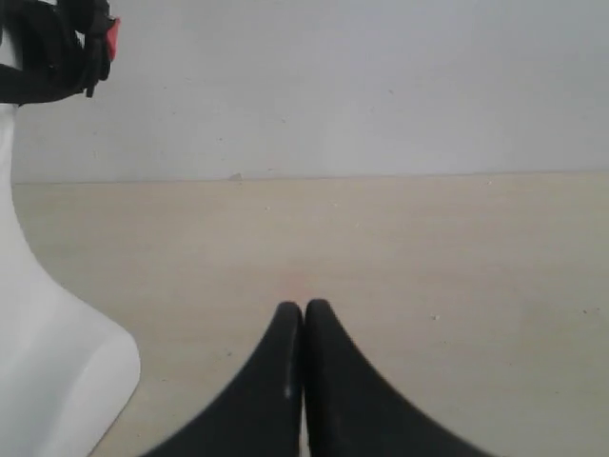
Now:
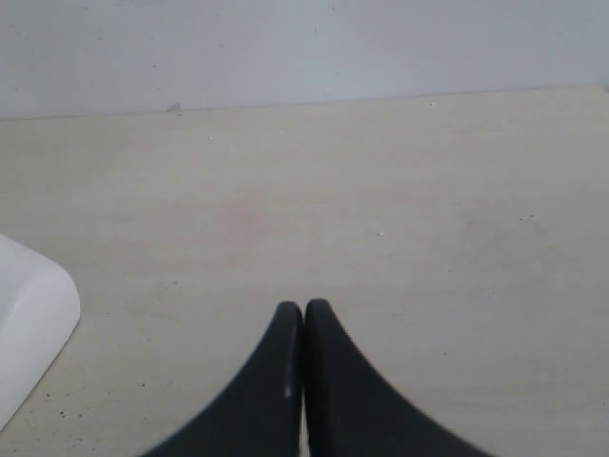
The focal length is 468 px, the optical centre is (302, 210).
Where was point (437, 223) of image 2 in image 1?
[494, 309]
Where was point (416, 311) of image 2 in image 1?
[473, 406]
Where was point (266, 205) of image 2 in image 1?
[320, 278]
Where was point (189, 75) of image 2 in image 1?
[253, 148]
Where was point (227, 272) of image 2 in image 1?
hidden
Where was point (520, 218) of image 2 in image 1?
[584, 310]
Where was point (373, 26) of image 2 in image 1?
[430, 108]
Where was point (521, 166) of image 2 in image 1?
[584, 253]
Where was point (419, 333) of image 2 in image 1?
[476, 430]
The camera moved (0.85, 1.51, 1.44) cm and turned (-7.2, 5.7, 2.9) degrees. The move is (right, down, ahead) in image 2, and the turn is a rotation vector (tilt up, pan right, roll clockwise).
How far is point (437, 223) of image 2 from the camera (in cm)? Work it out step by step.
In image 1: (494, 309)
Lens distortion: small
With the camera's turn undone = (494, 309) rotated by (7.2, -5.7, -2.9) degrees = (442, 238)
Shift in y = 238 - 223 = 15 px
Pixels from centre = 238 - 210 = 28 px
Depth = (focal length * move down - pixels from centre * move ahead) / shift = (468 * 1.51 - 28 * 1.44) / 15 = (706.68 - 40.32) / 15 = 666.36 / 15 = 44.4 cm
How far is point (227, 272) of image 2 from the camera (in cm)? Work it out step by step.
In image 1: hidden, so can't triangulate
Estimated depth: about 40.1 cm
